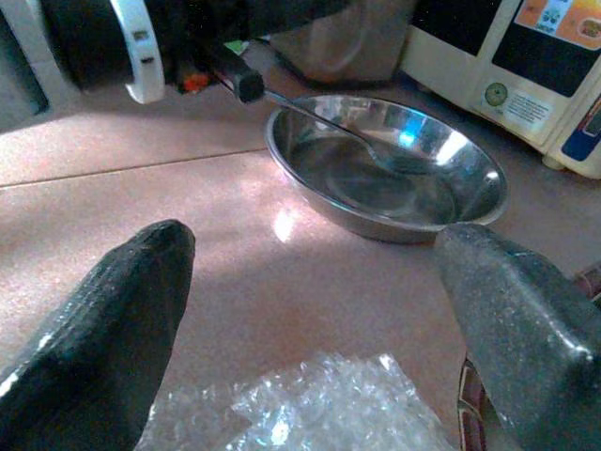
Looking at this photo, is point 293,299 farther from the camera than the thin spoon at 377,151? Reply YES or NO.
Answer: NO
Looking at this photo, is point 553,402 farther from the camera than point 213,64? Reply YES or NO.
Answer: NO
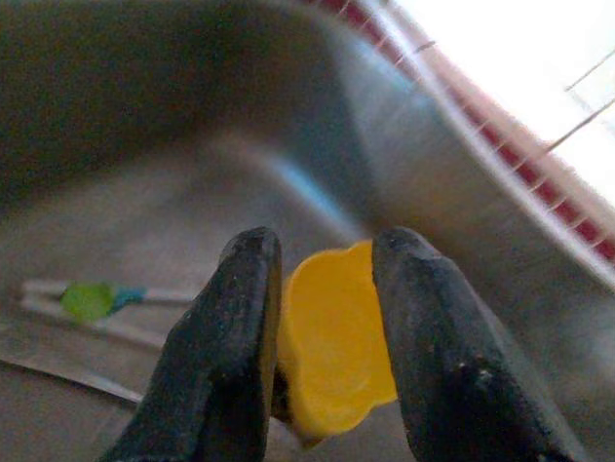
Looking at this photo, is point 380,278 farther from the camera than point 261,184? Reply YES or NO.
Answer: NO
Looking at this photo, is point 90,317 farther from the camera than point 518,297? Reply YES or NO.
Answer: NO
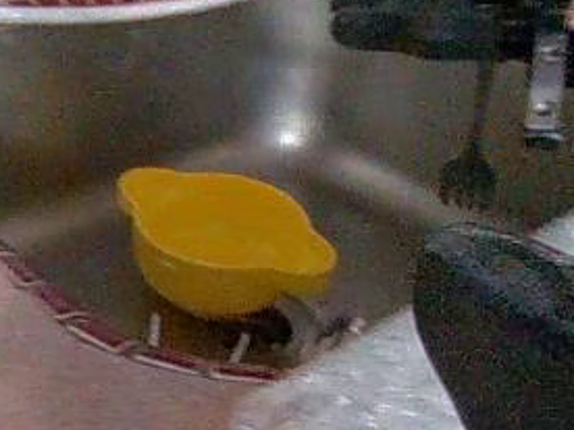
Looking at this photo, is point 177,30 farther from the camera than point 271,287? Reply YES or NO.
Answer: YES
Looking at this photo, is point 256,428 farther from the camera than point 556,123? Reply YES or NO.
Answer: NO
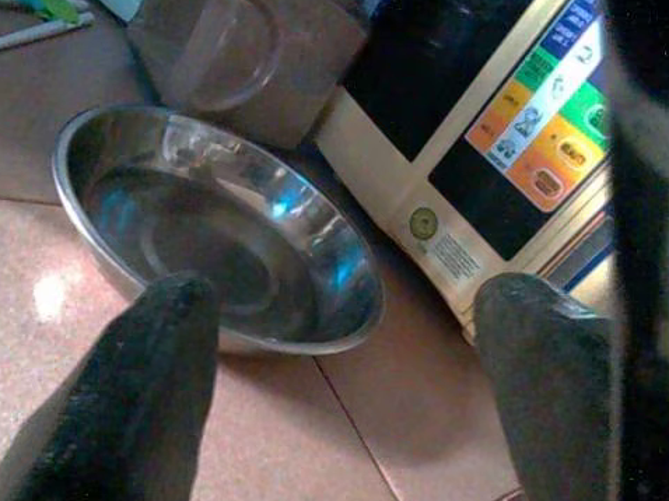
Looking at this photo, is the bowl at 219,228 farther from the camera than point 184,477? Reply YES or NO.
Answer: YES
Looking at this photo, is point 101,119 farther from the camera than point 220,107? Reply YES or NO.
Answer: NO
